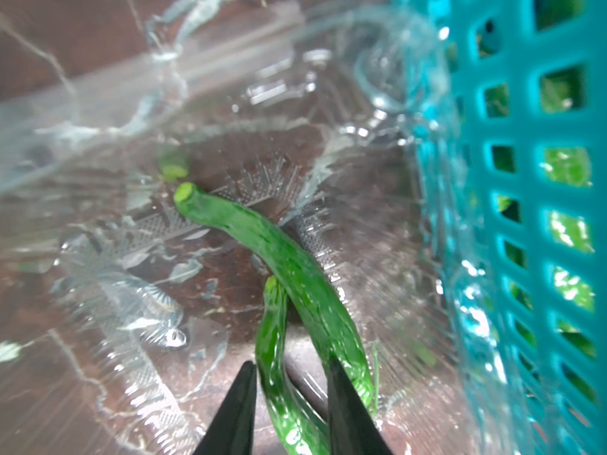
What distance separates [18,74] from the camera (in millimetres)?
72

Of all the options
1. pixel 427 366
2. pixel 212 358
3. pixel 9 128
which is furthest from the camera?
pixel 427 366

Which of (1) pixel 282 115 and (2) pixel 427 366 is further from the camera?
(2) pixel 427 366

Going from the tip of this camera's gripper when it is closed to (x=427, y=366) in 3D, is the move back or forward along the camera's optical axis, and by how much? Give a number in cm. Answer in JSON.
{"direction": "forward", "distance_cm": 3.1}

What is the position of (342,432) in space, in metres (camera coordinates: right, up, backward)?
(0.010, -0.050, -0.068)

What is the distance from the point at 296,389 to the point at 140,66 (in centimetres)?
12.3

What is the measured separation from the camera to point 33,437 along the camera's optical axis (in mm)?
100

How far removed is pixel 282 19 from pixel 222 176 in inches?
2.03

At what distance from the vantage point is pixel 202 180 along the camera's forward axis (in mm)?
89

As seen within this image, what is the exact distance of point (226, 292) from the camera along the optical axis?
0.10 m

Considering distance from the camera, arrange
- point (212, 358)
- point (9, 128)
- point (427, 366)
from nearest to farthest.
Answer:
point (9, 128), point (212, 358), point (427, 366)

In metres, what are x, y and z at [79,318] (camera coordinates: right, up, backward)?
(-0.086, -0.032, -0.092)

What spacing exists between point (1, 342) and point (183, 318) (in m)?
0.07

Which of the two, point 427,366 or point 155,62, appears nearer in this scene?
point 155,62

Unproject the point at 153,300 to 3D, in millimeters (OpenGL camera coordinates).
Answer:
(-58, -26, -95)

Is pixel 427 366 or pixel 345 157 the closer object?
pixel 345 157

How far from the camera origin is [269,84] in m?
0.09

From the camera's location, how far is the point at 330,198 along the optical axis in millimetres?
99

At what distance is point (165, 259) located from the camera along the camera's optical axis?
9.3cm

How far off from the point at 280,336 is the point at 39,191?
0.09 m

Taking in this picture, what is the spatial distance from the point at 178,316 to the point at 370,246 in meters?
0.08

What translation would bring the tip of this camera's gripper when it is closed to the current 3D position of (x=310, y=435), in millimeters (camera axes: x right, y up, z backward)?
(8, -22, 0)

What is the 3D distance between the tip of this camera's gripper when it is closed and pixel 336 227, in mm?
54

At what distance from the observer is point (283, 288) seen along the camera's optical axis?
91 mm

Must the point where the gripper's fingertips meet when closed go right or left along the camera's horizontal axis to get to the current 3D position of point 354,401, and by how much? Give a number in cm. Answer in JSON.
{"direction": "right", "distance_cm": 2.0}

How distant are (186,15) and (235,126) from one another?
0.03m

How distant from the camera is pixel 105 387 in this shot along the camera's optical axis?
100 millimetres
